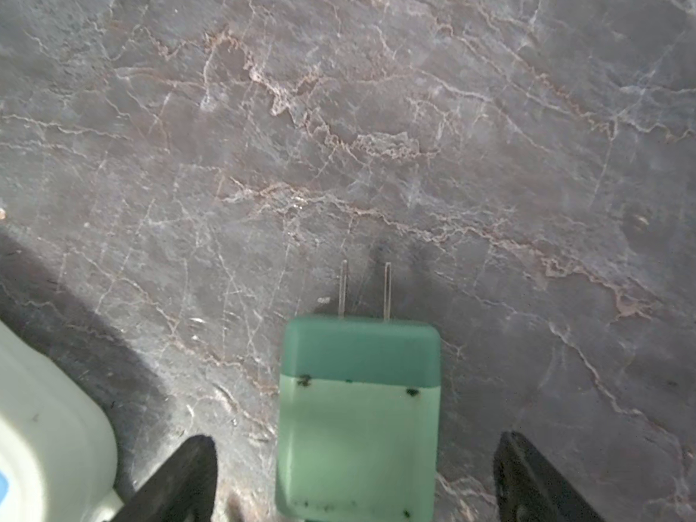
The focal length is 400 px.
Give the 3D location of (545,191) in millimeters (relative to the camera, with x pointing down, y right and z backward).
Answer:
(-21, 63, -124)

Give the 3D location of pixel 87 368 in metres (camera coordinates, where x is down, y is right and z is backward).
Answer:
(0.033, -0.086, -0.136)

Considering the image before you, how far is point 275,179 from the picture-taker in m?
0.133

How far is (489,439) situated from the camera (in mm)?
124

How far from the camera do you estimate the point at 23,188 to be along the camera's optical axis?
0.466 feet

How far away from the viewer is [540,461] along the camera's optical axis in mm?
84

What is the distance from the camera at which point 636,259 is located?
0.121 meters

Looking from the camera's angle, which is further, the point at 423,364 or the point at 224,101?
the point at 224,101

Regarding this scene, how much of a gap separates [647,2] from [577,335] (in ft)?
0.340

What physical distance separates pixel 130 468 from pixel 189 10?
14.6 cm

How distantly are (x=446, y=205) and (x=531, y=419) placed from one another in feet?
0.216

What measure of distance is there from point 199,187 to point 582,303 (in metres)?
0.128

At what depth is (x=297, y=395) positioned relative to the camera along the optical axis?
0.340ft

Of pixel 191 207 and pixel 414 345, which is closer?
pixel 414 345

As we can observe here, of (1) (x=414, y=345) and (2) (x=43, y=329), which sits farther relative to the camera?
(2) (x=43, y=329)

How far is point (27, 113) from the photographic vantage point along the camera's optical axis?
0.470 ft

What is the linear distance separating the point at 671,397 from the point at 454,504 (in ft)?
0.233

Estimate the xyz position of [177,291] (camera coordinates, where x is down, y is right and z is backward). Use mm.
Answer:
(9, -56, -135)

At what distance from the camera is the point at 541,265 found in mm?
124

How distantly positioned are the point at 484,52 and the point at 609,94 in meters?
0.042

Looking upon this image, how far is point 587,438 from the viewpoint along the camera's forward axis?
12.1 centimetres
